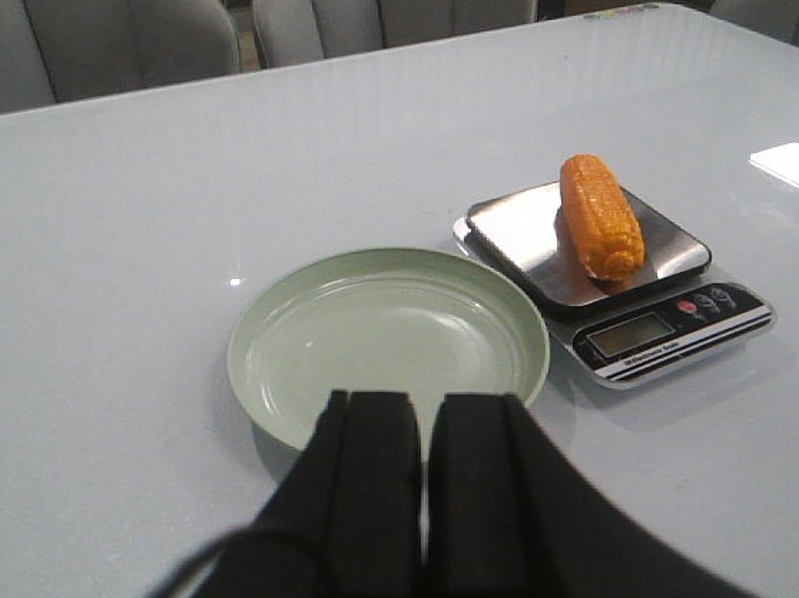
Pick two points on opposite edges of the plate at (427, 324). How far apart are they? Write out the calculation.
True size ≈ 19.4 cm
Opposite edges: (230, 340), (547, 361)
Size in the image = √((547 - 230)² + (361 - 340)²) = 318 px
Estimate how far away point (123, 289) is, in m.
0.524
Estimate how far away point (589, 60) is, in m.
0.898
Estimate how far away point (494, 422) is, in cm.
10.5
